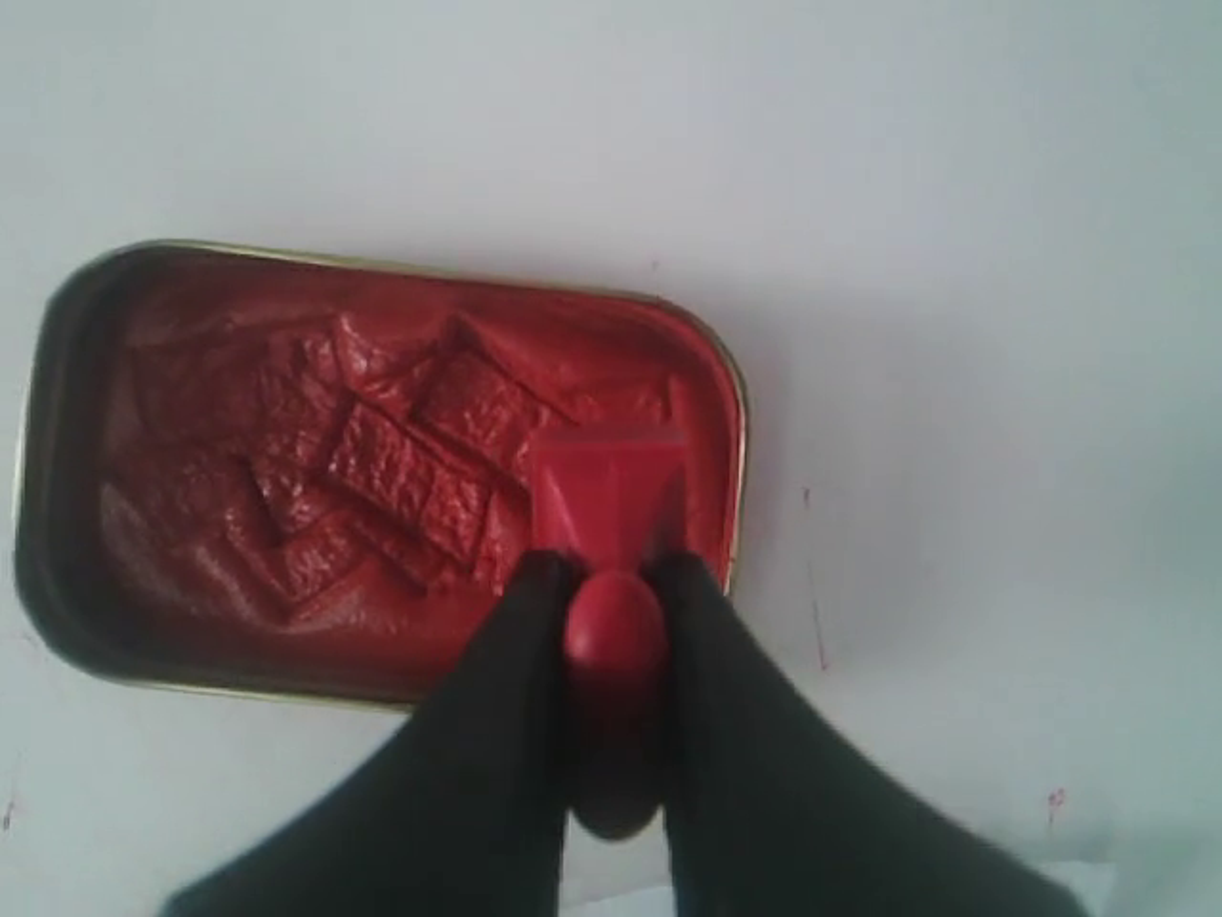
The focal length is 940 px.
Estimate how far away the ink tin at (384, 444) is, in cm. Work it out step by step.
True size ≈ 8.6 cm
Edges: (358, 697), (403, 274)
Size in the image = √((403 − 358)² + (697 − 274)²) = 425 px
Depth = focal length × true size / size in the image = 940 × 8.6 / 425 = 19.0 cm
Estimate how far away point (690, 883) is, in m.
0.097
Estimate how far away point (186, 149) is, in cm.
19.9
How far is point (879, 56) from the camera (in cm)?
20.2
